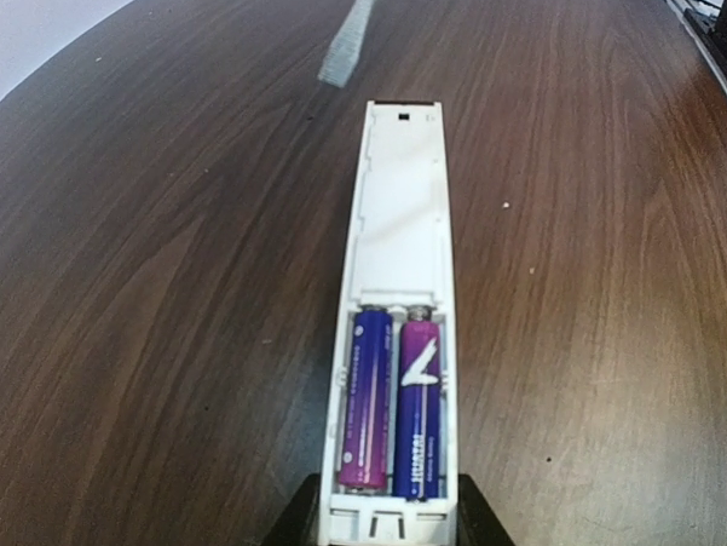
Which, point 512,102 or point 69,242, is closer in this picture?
point 69,242

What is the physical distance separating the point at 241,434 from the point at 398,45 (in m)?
0.234

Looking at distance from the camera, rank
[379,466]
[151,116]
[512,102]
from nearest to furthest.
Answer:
1. [379,466]
2. [512,102]
3. [151,116]

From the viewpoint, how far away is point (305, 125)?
0.187 metres

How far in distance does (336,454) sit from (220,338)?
6.3cm

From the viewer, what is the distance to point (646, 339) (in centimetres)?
11.1

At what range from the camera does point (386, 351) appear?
9.5 centimetres

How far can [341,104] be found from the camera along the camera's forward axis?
0.637ft

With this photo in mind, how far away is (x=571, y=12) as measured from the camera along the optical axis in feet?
0.875

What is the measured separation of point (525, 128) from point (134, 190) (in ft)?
0.622

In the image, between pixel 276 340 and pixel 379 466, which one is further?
pixel 276 340

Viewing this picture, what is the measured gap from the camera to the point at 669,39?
9.68 inches

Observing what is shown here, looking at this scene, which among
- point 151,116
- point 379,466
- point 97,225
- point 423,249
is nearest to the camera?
point 379,466

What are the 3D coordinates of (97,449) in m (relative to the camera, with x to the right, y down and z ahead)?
(-0.089, 0.058, 0.107)

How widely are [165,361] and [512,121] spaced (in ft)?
0.587

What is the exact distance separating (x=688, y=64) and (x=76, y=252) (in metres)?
0.420

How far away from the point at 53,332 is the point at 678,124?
0.328 m

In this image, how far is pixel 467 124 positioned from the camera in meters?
0.177

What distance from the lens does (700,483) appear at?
8.1 cm

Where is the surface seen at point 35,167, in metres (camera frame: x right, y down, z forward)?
(-0.223, -0.072, 0.210)

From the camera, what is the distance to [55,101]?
0.887ft

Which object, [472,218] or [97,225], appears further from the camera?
[97,225]

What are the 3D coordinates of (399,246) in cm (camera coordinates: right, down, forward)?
(1.0, -0.7, 11.1)
